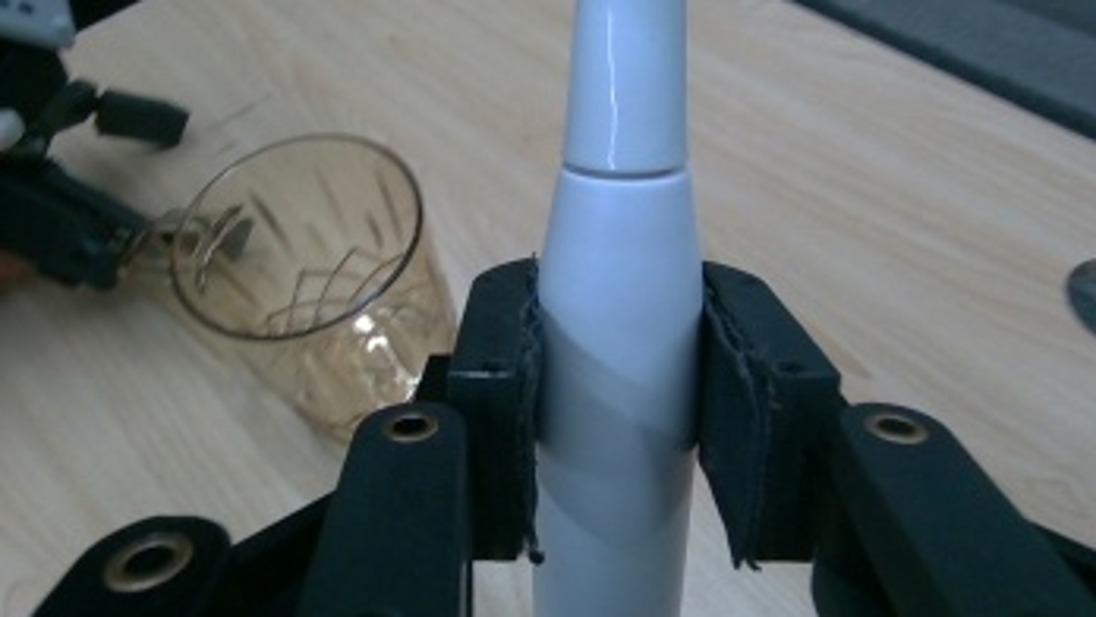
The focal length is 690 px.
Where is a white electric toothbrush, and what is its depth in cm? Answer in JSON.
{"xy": [618, 266], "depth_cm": 8.3}
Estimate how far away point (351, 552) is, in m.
0.053
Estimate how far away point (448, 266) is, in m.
0.319
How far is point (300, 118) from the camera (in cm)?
37.9
